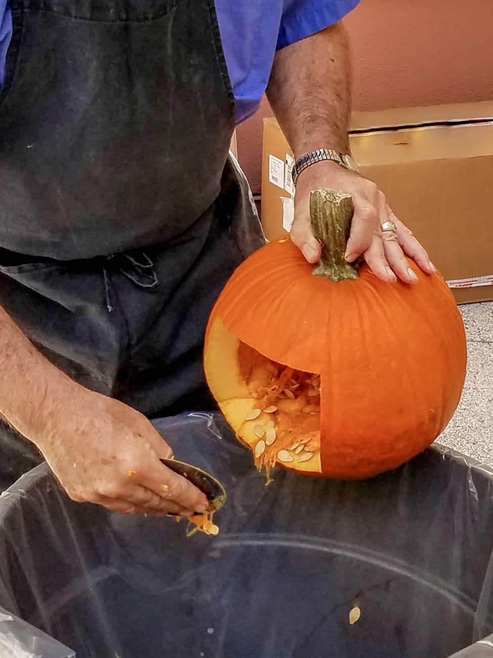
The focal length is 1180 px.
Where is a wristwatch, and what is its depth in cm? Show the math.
Location: (320, 158)
Endpoints: (293, 165), (351, 157)
Span in the image = √((351 - 293)² + (165 - 157)²) = 59 px
Actual span ≈ 7.0 cm
Depth = focal length · actual span / span in the image = 1180 · 7.0 / 59 = 140.0 cm
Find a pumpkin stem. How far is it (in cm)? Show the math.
Location: (332, 233)
Endpoints: (328, 190), (337, 281)
Span in the image = √((337 - 328)² + (281 - 190)²) = 91 px
Actual span ≈ 9.6 cm
Depth = focal length · actual span / span in the image = 1180 · 9.6 / 91 = 124.5 cm
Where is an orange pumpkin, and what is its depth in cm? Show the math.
Location: (332, 356)
Endpoints: (222, 293), (447, 423)
Span in the image = √((447 - 222)² + (423 - 293)²) = 260 px
Actual span ≈ 27.4 cm
Depth = focal length · actual span / span in the image = 1180 · 27.4 / 260 = 124.4 cm
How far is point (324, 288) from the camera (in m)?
1.255
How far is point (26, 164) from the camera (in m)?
1.270
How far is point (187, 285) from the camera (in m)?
1.452
